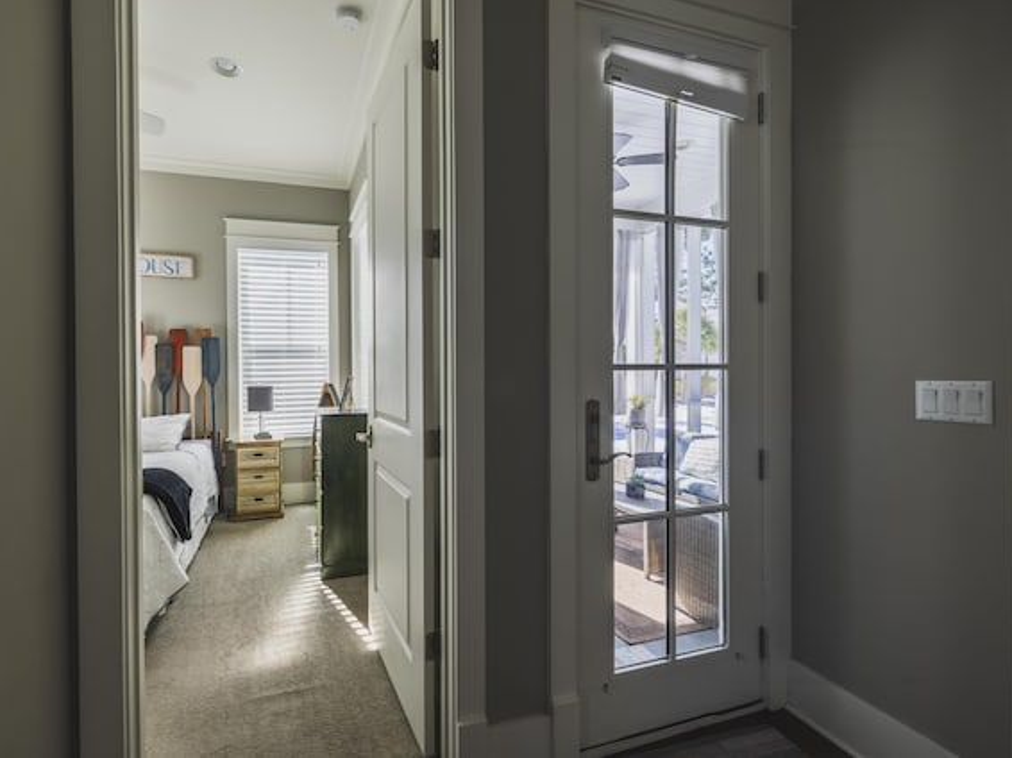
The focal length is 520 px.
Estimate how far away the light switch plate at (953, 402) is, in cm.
141.9
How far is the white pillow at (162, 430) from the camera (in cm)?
393.4
